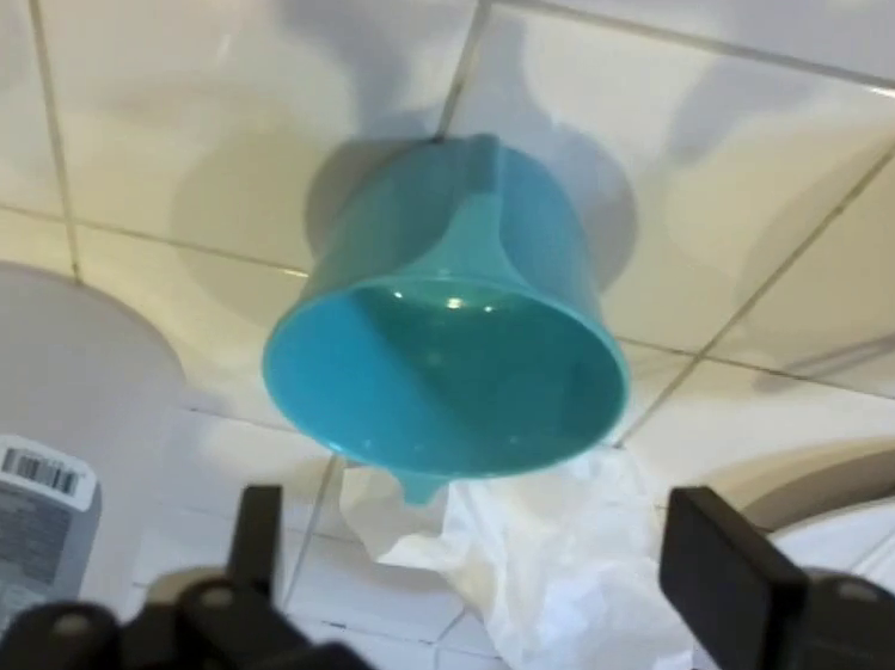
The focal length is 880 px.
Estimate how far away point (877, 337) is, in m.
0.28
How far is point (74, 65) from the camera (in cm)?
24.2
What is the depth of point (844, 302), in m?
0.27
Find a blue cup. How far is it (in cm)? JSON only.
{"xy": [445, 368], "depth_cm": 28.6}
